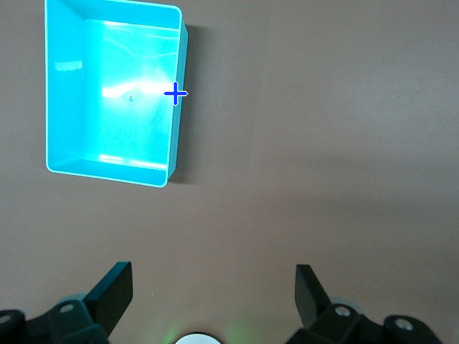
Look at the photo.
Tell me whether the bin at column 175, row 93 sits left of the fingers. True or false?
True.
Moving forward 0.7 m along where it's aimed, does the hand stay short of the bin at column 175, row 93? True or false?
False.
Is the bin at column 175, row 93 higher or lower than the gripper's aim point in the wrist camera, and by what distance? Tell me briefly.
0.183 m up in the tool frame.
